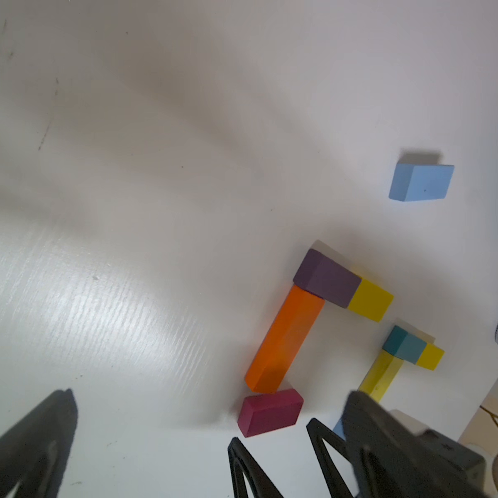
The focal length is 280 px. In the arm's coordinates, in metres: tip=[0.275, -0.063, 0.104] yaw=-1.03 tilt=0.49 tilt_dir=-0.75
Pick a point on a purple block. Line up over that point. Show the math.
Purple block: at (323, 277)
Spot straight below the gripper: (142, 288)
Offset right in the picture: about 0.137 m
Offset up in the picture: about -0.015 m, after correcting for the viewing angle (in raw pixels, the point is above the landing spot)
Picture right, in the arm's axes = (cos(yaw), sin(yaw)) = (cos(-1.03), sin(-1.03)) = (0.515, -0.857)
Picture up, in the arm's axes = (-sin(yaw), cos(yaw)) = (0.857, 0.515)
Move = offset right * picture right + offset up * picture up = 0.137 * (0.515, -0.857) + (-0.015) * (0.857, 0.515) = (0.058, -0.125) m
Target = tip + move = (0.275, -0.063) + (0.058, -0.125) = (0.333, -0.188) m
Distance to move = sqrt(0.058^2 + (-0.125)^2) = 0.138 m
Lined up to begin with (within 0.02 m)? 0.138 >= 0.02, so no
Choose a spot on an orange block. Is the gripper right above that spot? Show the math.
Orange block: at (295, 318)
Spot straight below the gripper: (142, 288)
Offset right in the picture: about 0.114 m
Offset up in the picture: about -0.045 m
Picture right, in the arm's axes = (cos(yaw), sin(yaw)) = (cos(-1.03), sin(-1.03)) = (0.515, -0.857)
Picture up, in the arm's axes = (-sin(yaw), cos(yaw)) = (0.857, 0.515)
Move = offset right * picture right + offset up * picture up = 0.114 * (0.515, -0.857) + (-0.045) * (0.857, 0.515) = (0.020, -0.121) m
Target = tip + move = (0.275, -0.063) + (0.020, -0.121) = (0.295, -0.184) m
Distance to move = sqrt(0.020^2 + (-0.121)^2) = 0.123 m
Lined up (within 0.02 m)? 0.123 >= 0.02, so no
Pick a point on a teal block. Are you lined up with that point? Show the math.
Teal block: at (403, 345)
Spot straight below the gripper: (142, 288)
Offset right in the picture: about 0.278 m
Offset up in the picture: about -0.122 m
Picture right, in the arm's axes = (cos(yaw), sin(yaw)) = (cos(-1.03), sin(-1.03)) = (0.515, -0.857)
Picture up, in the arm's axes = (-sin(yaw), cos(yaw)) = (0.857, 0.515)
Move = offset right * picture right + offset up * picture up = 0.278 * (0.515, -0.857) + (-0.122) * (0.857, 0.515) = (0.039, -0.301) m
Target = tip + move = (0.275, -0.063) + (0.039, -0.301) = (0.314, -0.364) m
Distance to move = sqrt(0.039^2 + (-0.301)^2) = 0.304 m
Lined up (within 0.02 m)? 0.304 >= 0.02, so no
